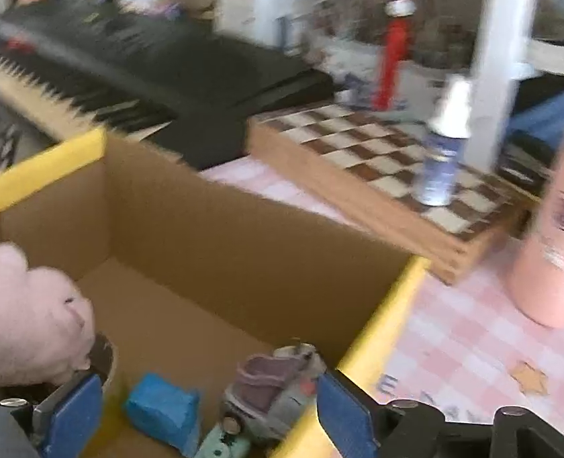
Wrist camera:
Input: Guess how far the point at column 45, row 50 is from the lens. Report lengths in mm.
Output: 807 mm.
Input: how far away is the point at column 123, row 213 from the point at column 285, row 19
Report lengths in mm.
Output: 564 mm.
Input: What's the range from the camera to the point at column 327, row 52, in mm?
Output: 765 mm.
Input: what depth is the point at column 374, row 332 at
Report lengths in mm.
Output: 206 mm.
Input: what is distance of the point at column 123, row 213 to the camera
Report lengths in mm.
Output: 362 mm.
